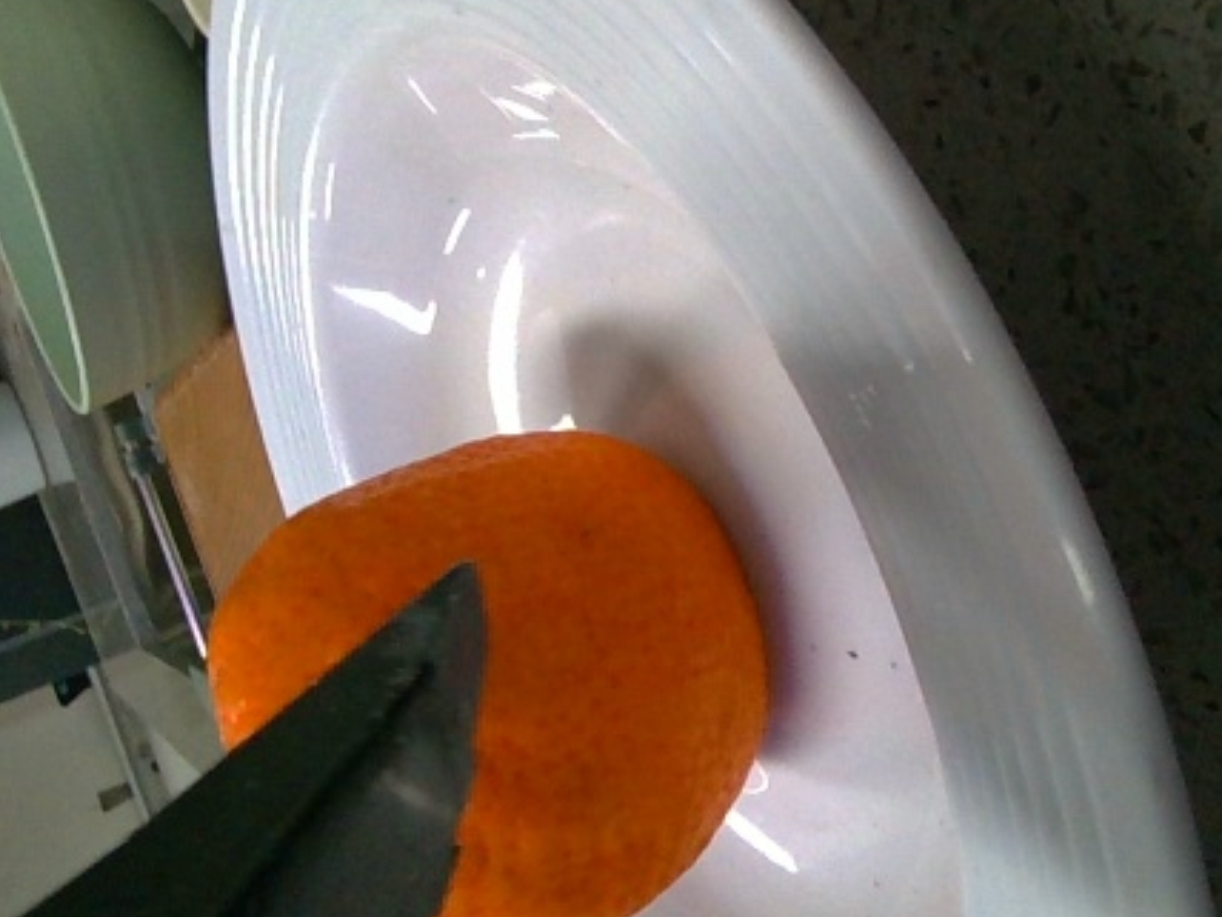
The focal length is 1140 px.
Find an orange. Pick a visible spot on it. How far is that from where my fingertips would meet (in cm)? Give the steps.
Where the fingertips would meet: pixel (866, 593), depth ≈ 10.0 cm
Orange: pixel (626, 701), depth ≈ 13.5 cm
Ahead = object depth - fingertip depth = 13.5 - 10.0 = 3.5 cm
Right of the fingertips ≈ -2.6 cm
Down from the fingertips ≈ 2.1 cm
Distance = √(ahead² + right² + down²) = √(3.5² + (-2.6)² + 2.1²) = 4.8 cm
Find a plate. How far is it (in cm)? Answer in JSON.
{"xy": [552, 178], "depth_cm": 16.3}
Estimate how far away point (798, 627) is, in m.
0.153
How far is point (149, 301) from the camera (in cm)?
29.3
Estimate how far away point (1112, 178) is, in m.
0.100
